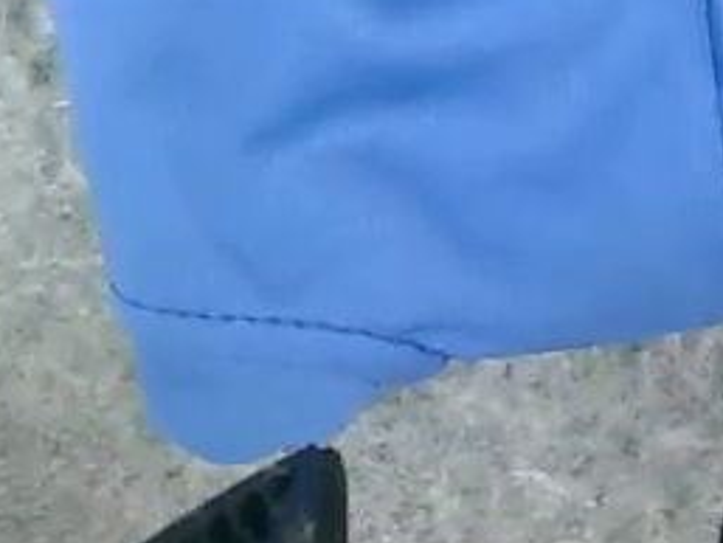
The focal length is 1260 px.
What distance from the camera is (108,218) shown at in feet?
0.65

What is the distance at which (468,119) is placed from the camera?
186mm

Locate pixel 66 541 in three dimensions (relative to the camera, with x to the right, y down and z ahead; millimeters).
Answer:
(-51, 47, 225)

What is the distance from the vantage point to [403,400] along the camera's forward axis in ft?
0.71

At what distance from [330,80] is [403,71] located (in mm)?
11

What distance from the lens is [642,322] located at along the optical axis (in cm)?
20.2

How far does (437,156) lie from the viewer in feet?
0.62

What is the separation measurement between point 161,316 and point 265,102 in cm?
4.0

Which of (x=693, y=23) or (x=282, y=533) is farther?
(x=693, y=23)

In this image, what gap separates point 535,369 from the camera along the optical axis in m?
0.21

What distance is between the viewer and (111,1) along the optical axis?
18.2cm

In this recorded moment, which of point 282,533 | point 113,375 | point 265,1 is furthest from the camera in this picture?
point 113,375

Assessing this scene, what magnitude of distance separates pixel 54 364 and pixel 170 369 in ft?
0.07

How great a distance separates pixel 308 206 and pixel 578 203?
0.04m

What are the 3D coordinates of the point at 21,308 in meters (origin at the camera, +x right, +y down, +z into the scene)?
(-0.055, 0.006, 0.208)

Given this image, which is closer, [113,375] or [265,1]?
[265,1]

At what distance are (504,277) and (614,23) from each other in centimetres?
4.2

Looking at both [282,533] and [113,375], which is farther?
[113,375]

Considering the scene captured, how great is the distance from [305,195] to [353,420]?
44 mm

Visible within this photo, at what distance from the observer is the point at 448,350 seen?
205mm

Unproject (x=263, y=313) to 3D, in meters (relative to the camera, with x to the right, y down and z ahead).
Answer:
(-0.015, 0.007, 0.200)

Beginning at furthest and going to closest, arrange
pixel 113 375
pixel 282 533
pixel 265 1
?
pixel 113 375 > pixel 265 1 > pixel 282 533

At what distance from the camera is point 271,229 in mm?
194
